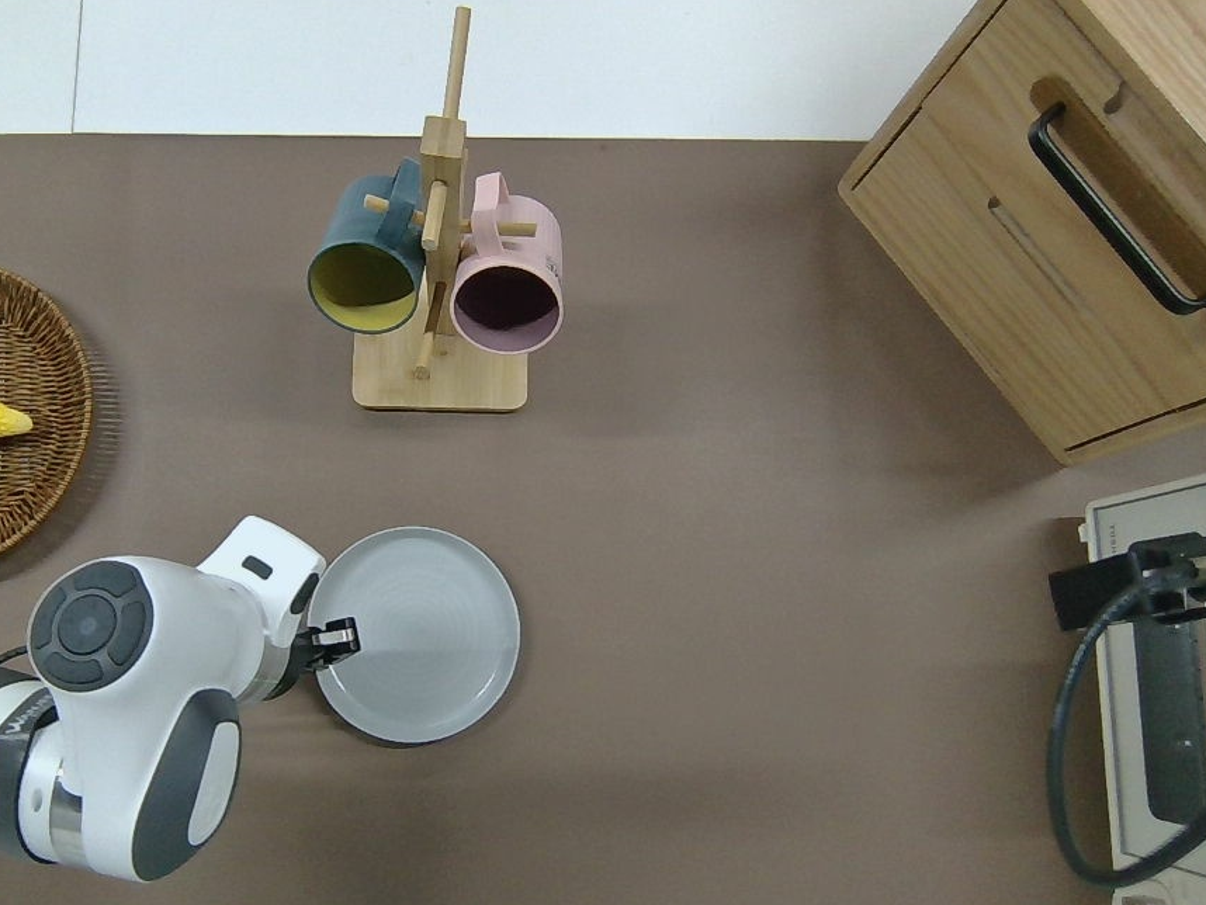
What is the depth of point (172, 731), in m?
0.53
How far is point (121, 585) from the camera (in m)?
0.51
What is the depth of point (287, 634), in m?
0.65
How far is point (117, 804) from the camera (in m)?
0.51
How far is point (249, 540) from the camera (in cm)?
65.9
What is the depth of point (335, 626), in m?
0.77
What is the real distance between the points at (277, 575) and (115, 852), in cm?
19.8
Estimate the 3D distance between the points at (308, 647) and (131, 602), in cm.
22.8
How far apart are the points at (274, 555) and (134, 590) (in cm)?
15.1
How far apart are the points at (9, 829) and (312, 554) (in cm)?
23.8
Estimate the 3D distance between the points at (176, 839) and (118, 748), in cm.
6.1
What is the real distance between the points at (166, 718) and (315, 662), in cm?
26.6
